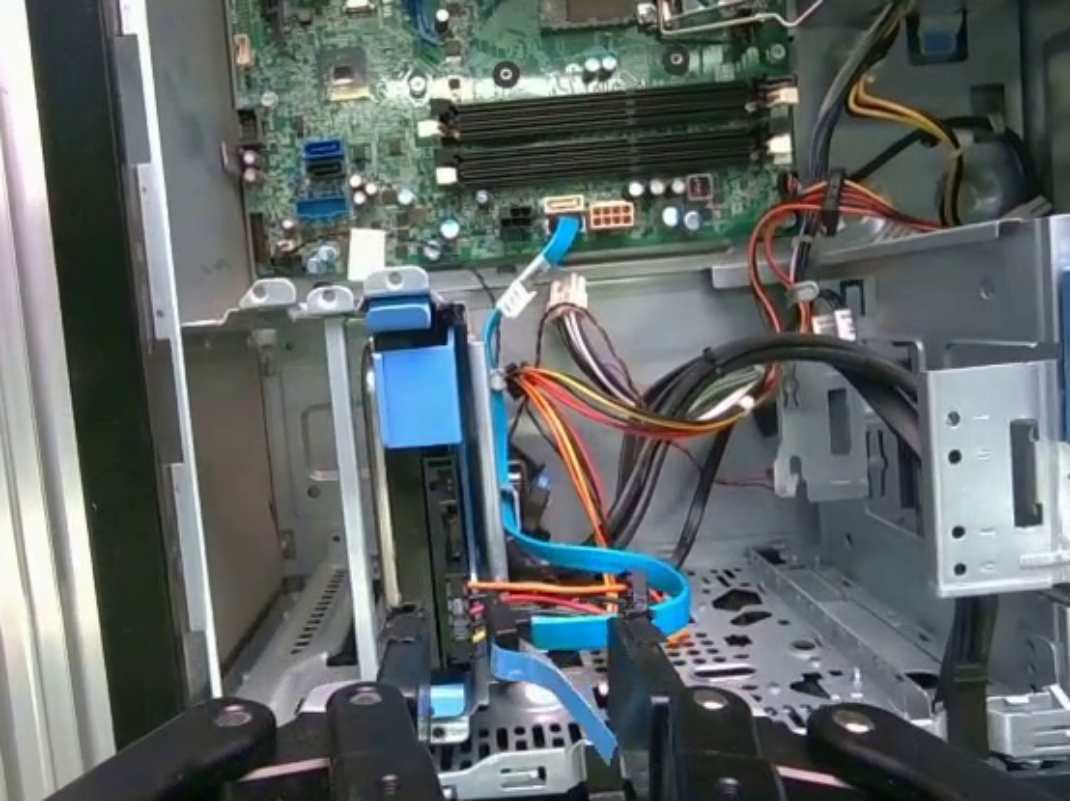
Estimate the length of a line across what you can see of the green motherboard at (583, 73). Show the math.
True size: about 25.0 cm
Edges: (235, 85), (789, 67)
Size in pixels = sqrt((789 - 235)^2 + (85 - 67)^2) = 554 px
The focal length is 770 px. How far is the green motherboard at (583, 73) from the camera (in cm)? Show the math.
Depth = focal length * true size / size in pixels = 770 * 25.0 / 554 = 34.7 cm
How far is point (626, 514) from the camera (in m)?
0.301
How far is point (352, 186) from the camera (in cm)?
34.2
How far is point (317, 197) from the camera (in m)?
0.342
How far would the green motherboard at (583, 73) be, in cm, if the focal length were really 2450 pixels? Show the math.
Depth = focal length * true size / size in pixels = 2450 * 25.0 / 554 = 110.6 cm
